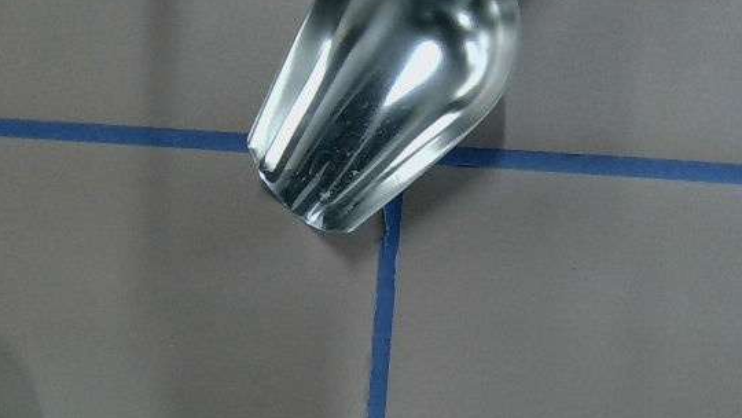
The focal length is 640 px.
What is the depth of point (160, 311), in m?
0.34
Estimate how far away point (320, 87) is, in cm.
31.0
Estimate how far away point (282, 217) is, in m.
0.34
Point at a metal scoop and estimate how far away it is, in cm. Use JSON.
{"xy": [401, 58], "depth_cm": 30.6}
